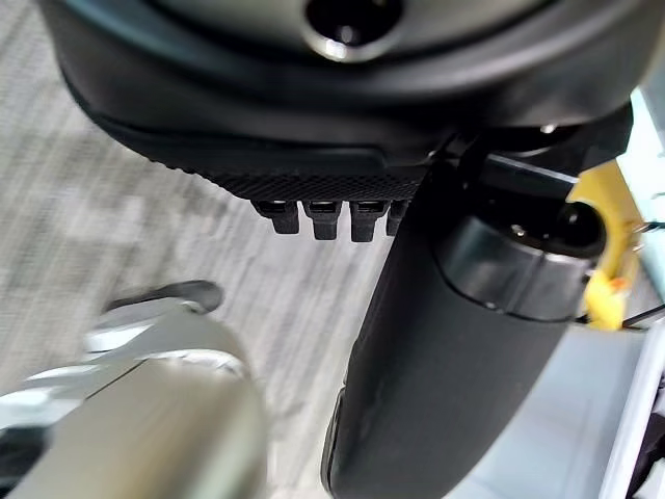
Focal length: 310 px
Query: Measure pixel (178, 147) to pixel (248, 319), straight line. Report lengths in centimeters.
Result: 62.8 centimeters
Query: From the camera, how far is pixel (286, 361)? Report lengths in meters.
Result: 0.706 meters
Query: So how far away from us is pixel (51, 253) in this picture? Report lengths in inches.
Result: 18.8 inches
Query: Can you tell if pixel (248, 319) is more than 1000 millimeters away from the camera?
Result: nope
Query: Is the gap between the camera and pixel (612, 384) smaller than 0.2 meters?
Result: nope
